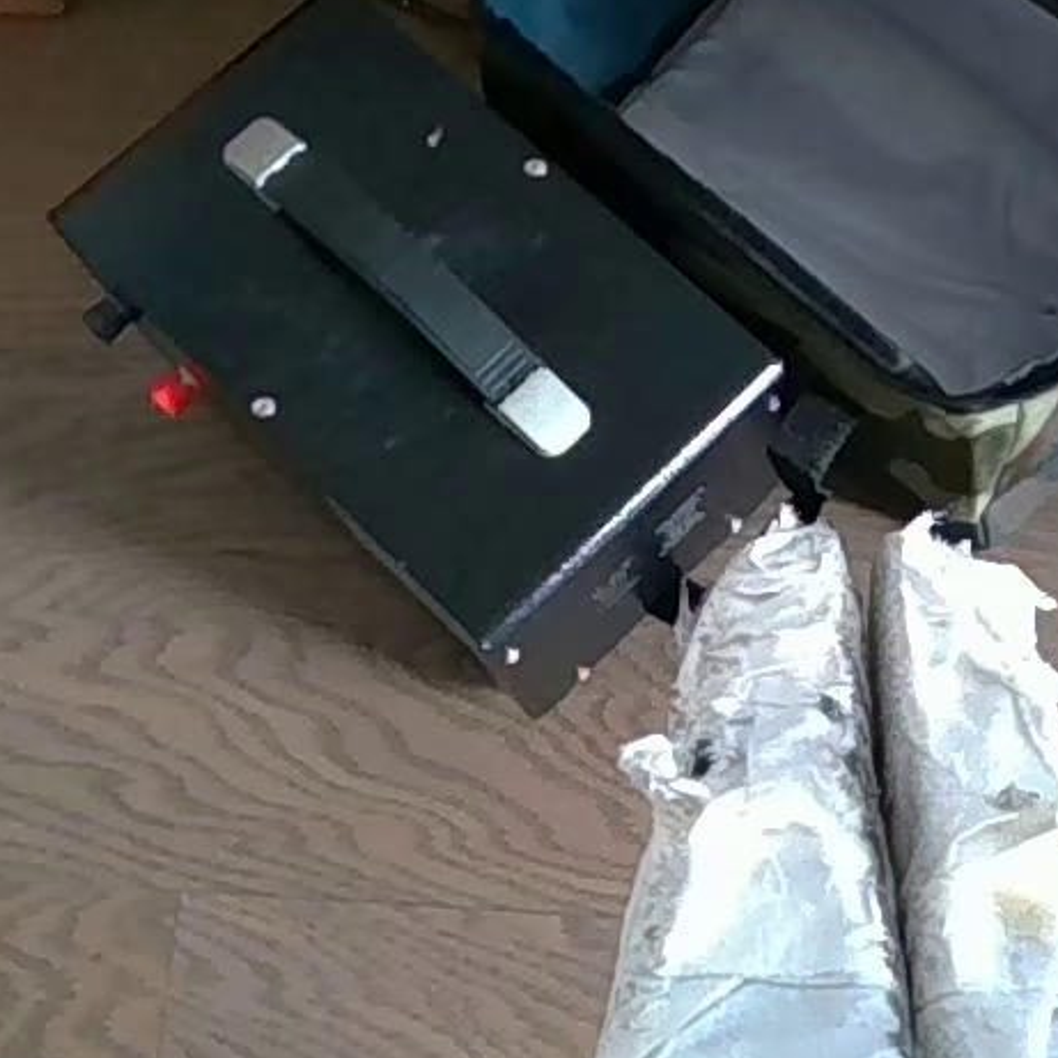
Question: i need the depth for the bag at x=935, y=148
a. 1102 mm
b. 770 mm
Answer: b.

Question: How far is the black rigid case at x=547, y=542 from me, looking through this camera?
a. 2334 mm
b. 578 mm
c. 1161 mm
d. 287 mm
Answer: b.

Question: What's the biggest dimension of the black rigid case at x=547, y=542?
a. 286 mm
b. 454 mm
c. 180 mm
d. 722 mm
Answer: a.

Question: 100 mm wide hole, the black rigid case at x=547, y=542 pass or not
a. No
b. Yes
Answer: a.

